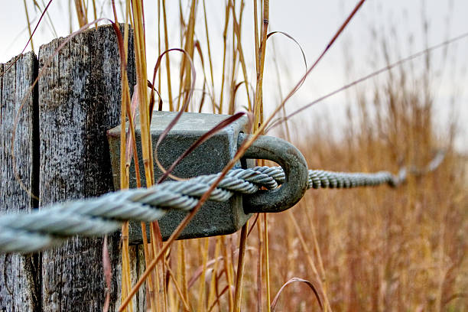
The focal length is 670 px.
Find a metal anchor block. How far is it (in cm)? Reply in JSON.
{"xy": [213, 165], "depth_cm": 51.8}
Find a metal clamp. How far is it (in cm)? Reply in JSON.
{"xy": [289, 168], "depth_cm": 53.4}
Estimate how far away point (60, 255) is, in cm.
52.5
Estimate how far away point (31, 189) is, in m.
0.530
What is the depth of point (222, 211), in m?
0.526
